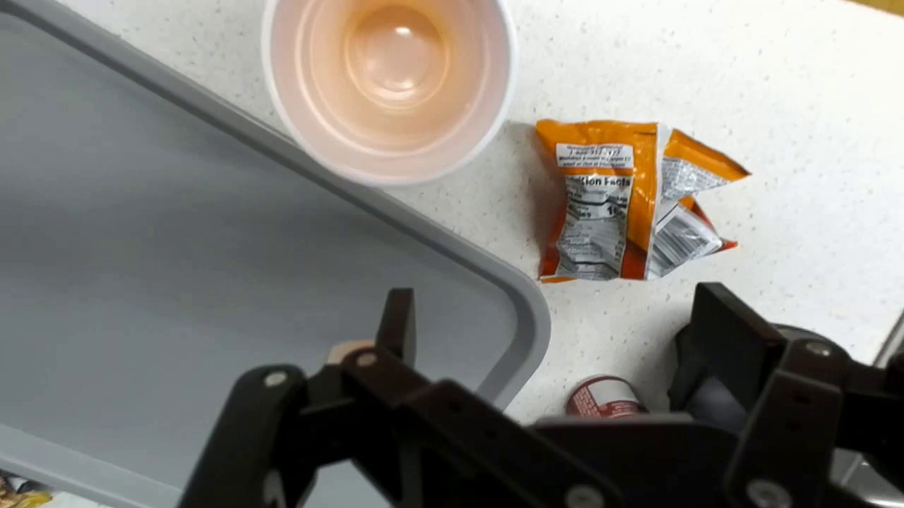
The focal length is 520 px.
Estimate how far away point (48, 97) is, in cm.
28.7
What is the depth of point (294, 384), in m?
0.104
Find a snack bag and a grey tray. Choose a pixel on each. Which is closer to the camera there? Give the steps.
Snack bag: at (632, 230), depth ≈ 28.7 cm
Grey tray: at (202, 262), depth ≈ 32.9 cm
Compare the depths: 28.7 < 32.9
Closer: snack bag
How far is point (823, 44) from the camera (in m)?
0.314
